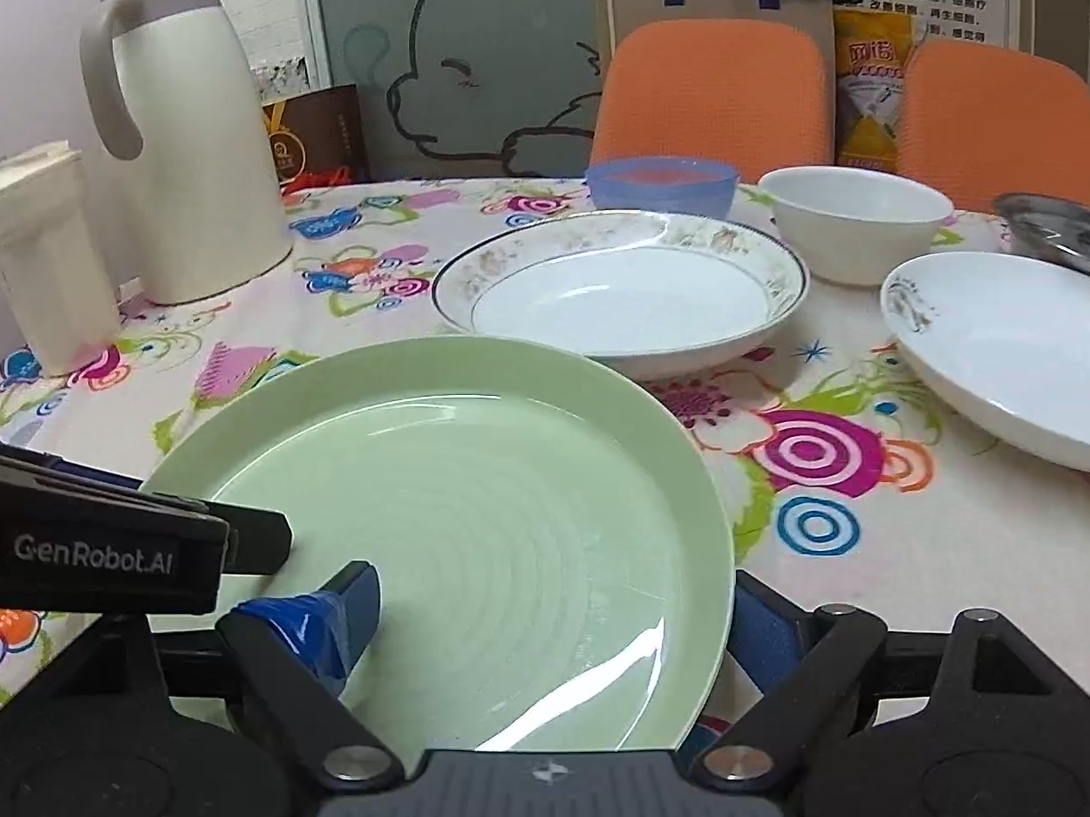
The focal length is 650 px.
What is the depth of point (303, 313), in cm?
36.6
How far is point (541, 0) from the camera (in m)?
1.30
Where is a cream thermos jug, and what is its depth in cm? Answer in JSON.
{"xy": [196, 141], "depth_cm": 36.3}
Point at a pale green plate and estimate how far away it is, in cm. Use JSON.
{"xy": [466, 490], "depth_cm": 17.3}
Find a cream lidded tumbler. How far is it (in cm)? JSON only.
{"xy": [44, 255], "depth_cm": 30.1}
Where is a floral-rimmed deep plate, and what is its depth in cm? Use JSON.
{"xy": [623, 289], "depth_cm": 33.9}
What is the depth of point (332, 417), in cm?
19.8
